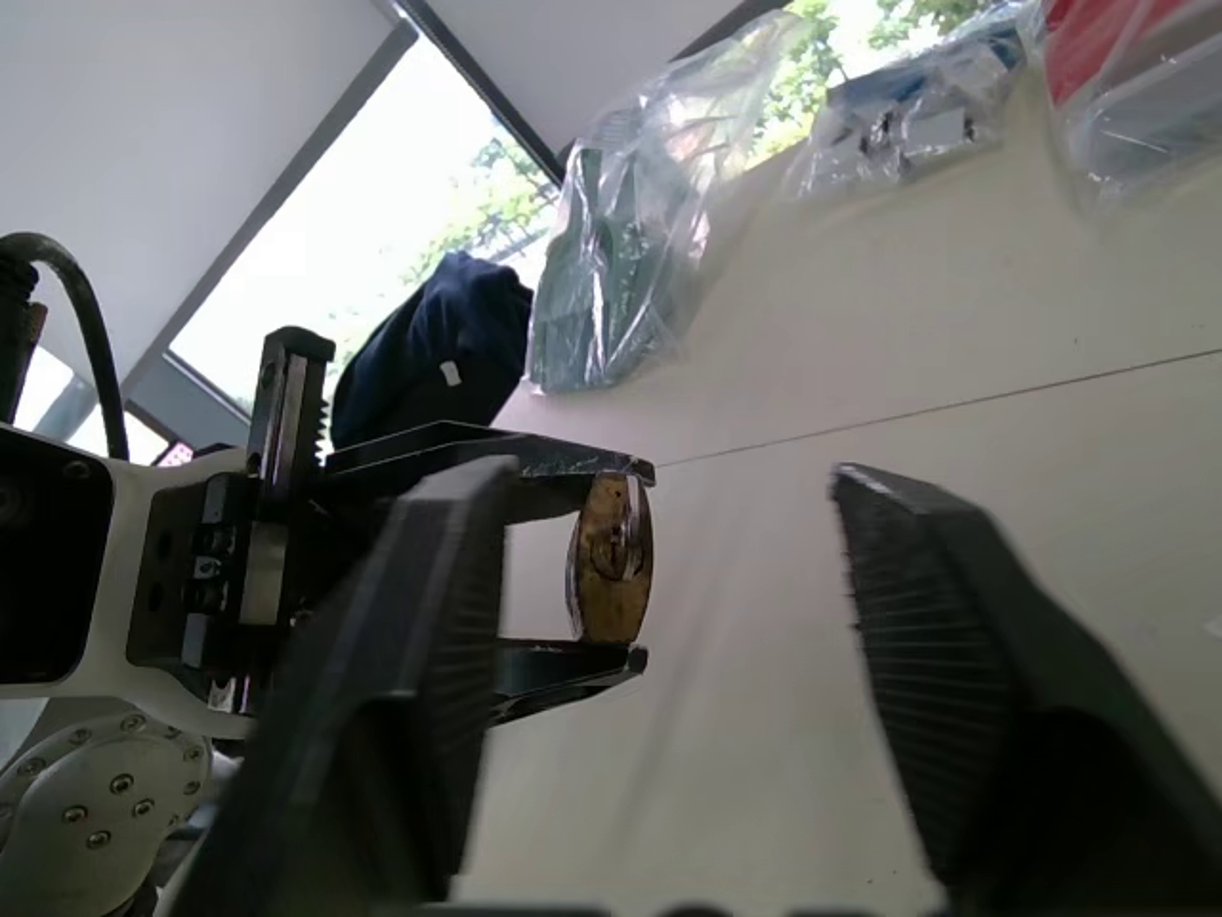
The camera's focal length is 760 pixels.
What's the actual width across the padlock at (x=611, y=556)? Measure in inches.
0.6 inches
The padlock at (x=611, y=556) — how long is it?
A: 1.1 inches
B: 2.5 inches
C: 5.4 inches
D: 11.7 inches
A
